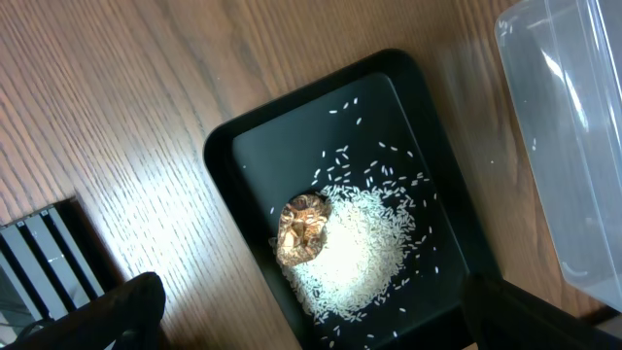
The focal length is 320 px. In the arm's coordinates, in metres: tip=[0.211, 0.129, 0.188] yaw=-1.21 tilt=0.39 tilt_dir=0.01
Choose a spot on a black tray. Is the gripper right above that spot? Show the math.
Black tray: at (264, 147)
Spot straight below the gripper: (282, 192)
Error right in the image ≈ -0.015 m
Error up in the image ≈ 0.041 m
Image right, in the arm's axes = (cos(yaw), sin(yaw)) = (cos(-1.21), sin(-1.21)) = (0.353, -0.936)
Image up, in the arm's axes = (-sin(yaw), cos(yaw)) = (0.936, 0.353)
Move = error right * image right + error up * image up = -0.015 * (0.353, -0.936) + 0.041 * (0.936, 0.353) = (0.033, 0.029) m
Target = tip + move = (0.211, 0.129) + (0.033, 0.029) = (0.244, 0.158) m
Length of the move = sqrt(0.033^2 + 0.029^2) = 0.044 m
Lined up (within 0.02 m)? 0.044 >= 0.02, so no
